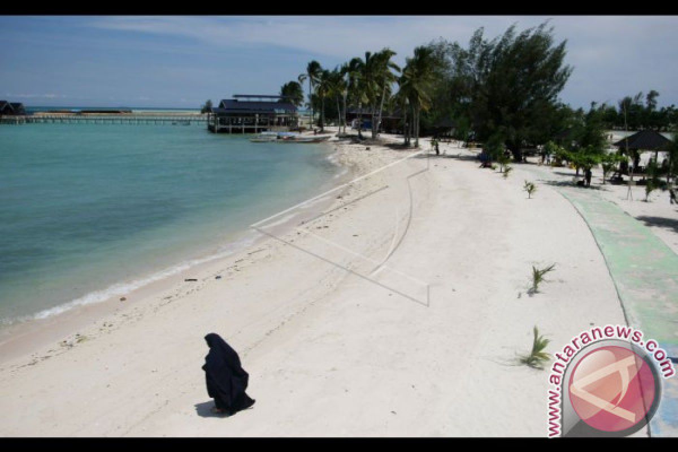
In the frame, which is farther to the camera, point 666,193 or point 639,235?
point 666,193

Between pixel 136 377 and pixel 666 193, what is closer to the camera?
pixel 136 377

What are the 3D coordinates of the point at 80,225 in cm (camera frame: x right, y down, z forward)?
(-1056, -1, 2016)

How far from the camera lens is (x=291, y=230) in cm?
1823

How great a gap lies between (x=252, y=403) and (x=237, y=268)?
301 inches

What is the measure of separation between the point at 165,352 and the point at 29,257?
982cm

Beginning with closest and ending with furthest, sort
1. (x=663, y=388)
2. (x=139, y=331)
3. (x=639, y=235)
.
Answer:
(x=663, y=388) → (x=139, y=331) → (x=639, y=235)

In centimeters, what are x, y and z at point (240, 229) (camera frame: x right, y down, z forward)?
(-385, 12, 1936)

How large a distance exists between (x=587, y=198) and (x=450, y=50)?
25018 mm

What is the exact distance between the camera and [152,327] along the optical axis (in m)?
9.87

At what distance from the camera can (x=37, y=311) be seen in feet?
37.2

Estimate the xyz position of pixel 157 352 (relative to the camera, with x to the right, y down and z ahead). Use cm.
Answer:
(-319, 222, 867)

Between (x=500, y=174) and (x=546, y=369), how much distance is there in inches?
856

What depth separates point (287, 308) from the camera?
10.4 meters

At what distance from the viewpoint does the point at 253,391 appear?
678cm

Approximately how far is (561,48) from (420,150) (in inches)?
620

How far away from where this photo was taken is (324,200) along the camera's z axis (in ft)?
81.3

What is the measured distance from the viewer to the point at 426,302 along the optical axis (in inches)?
381

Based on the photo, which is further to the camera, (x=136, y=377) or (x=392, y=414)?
(x=136, y=377)

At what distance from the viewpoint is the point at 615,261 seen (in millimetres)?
11461

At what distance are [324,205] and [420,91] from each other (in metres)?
25.6

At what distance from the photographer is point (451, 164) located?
33.0 metres

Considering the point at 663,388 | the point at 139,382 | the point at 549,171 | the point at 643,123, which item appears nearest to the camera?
the point at 663,388
